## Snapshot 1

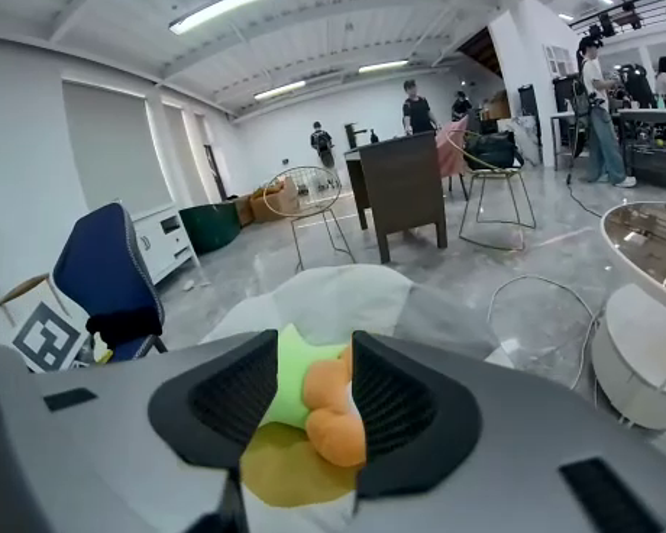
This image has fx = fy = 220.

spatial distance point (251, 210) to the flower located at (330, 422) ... 367 centimeters.
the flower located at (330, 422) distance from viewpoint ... 40 centimeters.
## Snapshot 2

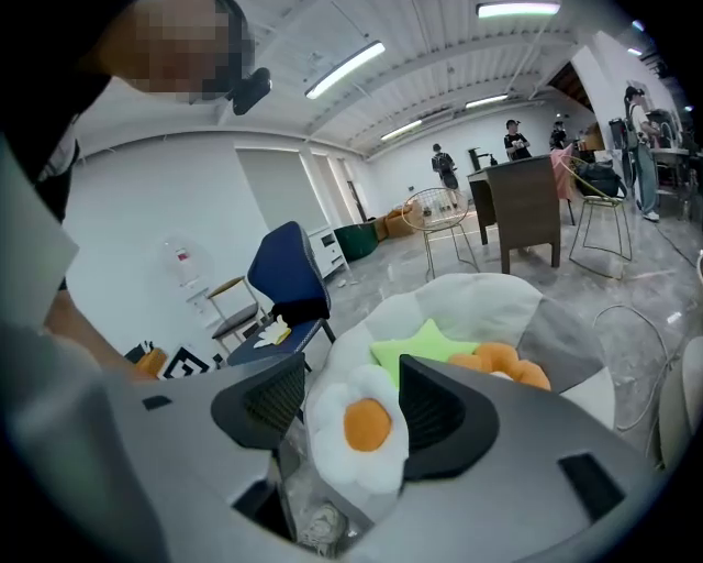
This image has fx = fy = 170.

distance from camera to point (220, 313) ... 120 centimeters.
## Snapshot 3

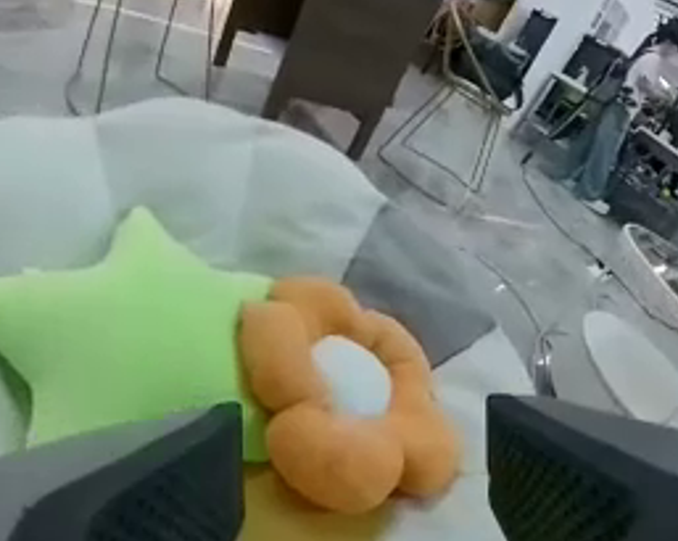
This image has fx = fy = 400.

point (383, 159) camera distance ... 166 centimeters.
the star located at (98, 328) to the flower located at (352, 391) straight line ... 26 centimeters.
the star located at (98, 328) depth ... 33 centimeters.
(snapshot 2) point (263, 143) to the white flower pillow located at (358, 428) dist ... 349 centimeters.
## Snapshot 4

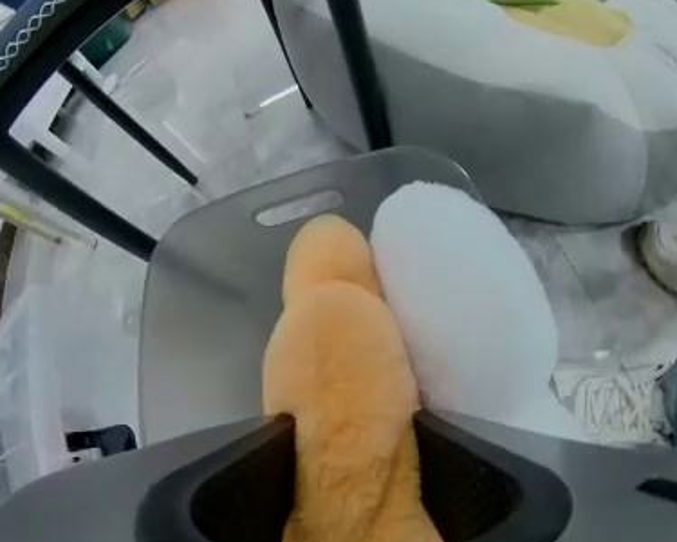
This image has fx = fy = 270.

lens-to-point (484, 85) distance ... 23 centimeters.
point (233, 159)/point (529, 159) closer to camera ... Point (529, 159).
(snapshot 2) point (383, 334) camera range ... 63 centimeters.
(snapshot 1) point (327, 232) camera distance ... 228 centimeters.
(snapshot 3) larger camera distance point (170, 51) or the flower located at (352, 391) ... Point (170, 51).
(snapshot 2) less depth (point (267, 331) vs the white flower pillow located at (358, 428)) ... The white flower pillow located at (358, 428).
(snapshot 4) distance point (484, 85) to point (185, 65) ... 119 centimeters.
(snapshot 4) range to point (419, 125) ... 29 centimeters.
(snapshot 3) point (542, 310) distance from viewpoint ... 129 centimeters.
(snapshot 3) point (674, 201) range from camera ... 279 centimeters.
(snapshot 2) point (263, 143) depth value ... 214 centimeters.
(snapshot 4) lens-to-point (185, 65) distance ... 88 centimeters.
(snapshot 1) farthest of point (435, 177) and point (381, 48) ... Point (381, 48).
